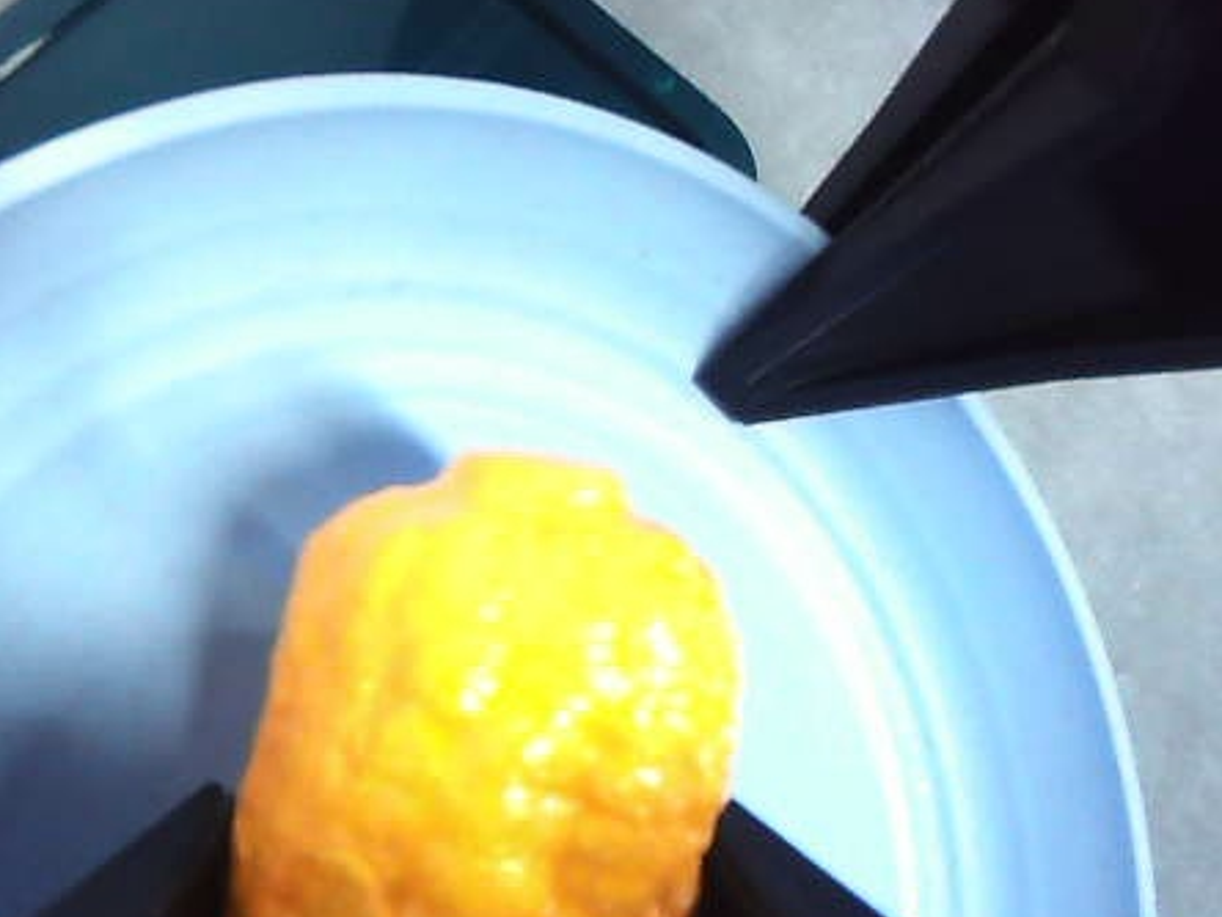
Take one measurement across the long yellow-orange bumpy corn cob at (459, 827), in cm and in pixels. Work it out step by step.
True size ~ 3.8 cm
Edge pixels: (242, 798), (697, 859)
Apparent size = sqrt((697 - 242)**2 + (859 - 798)**2) = 459 px
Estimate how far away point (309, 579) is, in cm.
10.9
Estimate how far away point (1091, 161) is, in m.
0.135
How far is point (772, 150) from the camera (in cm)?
34.6
